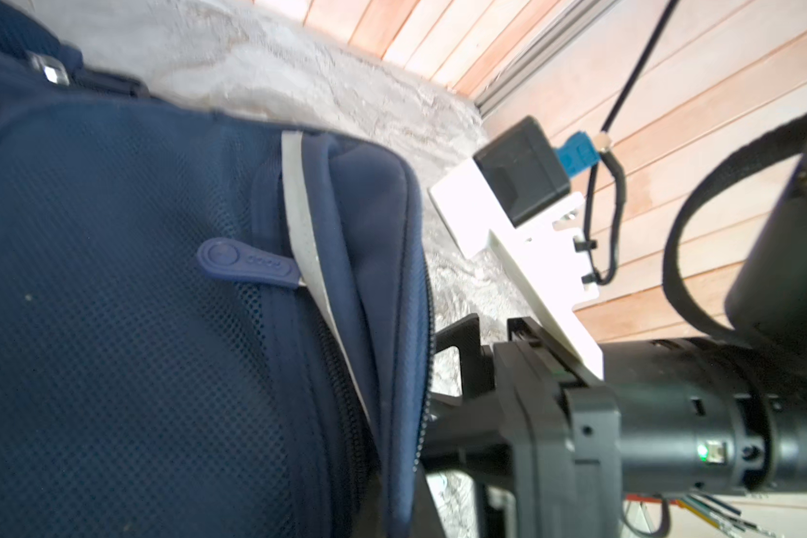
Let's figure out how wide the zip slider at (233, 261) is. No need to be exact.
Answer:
Around 13 millimetres across.
